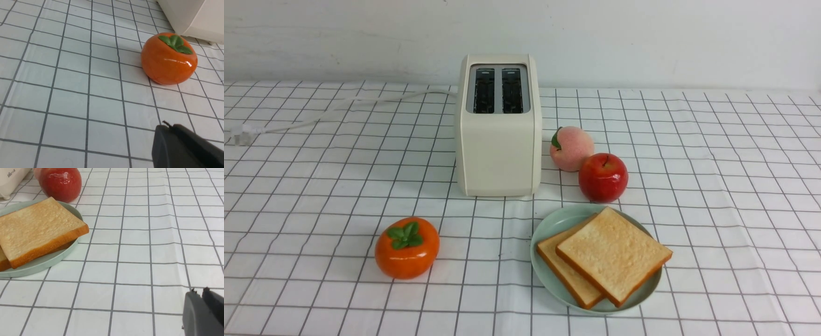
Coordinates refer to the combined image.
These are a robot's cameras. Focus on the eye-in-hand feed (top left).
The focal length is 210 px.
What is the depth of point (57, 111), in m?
0.230
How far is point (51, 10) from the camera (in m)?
0.377
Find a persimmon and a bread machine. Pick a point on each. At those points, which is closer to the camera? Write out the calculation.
Persimmon: pixel (168, 58), depth: about 27.5 cm
Bread machine: pixel (200, 16), depth: about 37.4 cm
Depths: 27.5 < 37.4
Closer: persimmon
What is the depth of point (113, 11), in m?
0.437
